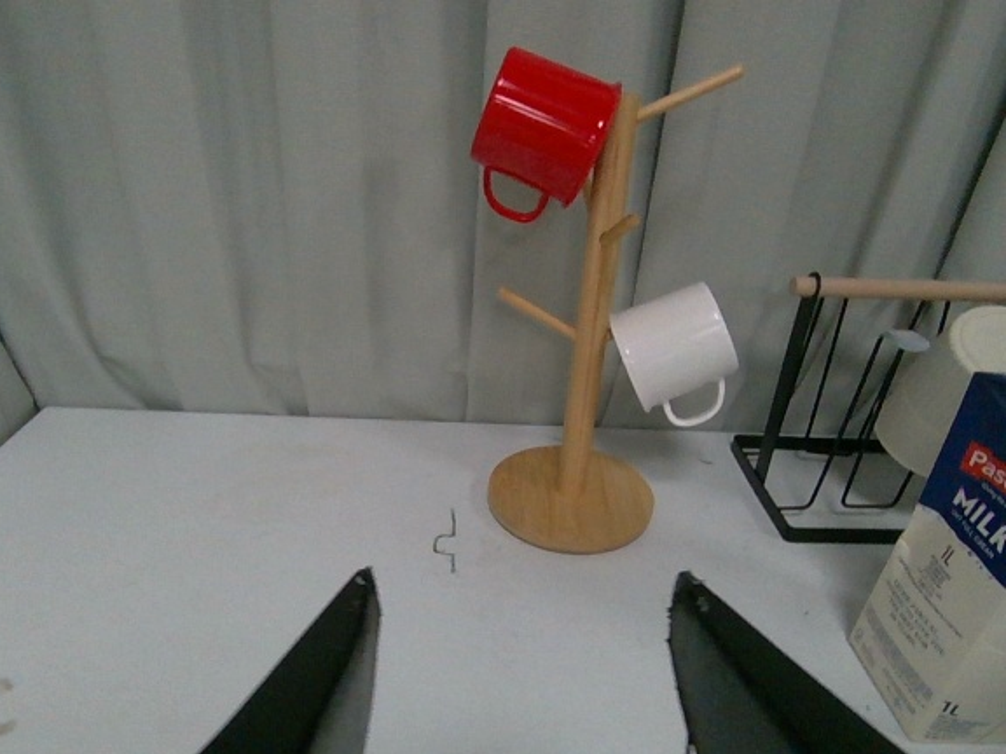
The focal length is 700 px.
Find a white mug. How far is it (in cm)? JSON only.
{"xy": [675, 351], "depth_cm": 43.8}
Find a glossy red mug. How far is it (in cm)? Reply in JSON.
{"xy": [544, 126], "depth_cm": 37.1}
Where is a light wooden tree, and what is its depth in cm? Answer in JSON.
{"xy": [578, 376], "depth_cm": 47.3}
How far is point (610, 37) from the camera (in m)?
0.443
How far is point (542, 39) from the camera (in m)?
0.443
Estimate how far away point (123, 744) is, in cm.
35.9
